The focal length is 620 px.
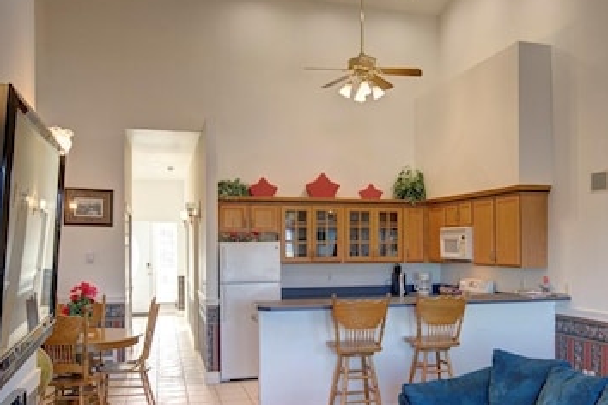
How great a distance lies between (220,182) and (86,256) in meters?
1.79

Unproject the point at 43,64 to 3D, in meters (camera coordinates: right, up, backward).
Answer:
(-2.79, 1.48, -7.41)

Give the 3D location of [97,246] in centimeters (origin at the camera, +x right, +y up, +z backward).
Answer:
(-242, -55, -777)

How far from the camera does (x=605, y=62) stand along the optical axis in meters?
5.15

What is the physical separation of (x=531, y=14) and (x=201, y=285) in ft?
16.5

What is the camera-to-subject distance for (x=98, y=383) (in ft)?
18.9

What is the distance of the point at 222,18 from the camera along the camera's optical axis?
8090 millimetres

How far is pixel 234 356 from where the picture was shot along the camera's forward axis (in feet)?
23.8

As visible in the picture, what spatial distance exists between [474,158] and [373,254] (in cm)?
206

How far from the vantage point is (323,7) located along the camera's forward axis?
8.31 meters

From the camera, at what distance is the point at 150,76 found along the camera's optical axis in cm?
790

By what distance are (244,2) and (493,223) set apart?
423 cm

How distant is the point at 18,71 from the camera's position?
9.69 feet

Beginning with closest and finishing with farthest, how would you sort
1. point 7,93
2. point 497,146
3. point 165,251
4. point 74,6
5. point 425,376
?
point 7,93 < point 425,376 < point 497,146 < point 74,6 < point 165,251

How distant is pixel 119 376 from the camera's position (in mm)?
6976

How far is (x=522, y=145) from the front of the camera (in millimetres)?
5716

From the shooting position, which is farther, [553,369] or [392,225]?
[392,225]

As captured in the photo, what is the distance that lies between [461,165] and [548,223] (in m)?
1.47

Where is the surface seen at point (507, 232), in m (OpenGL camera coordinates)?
(2.05, -0.30, -6.00)

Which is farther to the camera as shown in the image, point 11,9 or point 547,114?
point 547,114

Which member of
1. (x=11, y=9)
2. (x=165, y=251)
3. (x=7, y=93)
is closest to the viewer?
(x=7, y=93)

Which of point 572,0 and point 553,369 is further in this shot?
point 572,0

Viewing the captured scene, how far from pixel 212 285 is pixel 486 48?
4.23 m
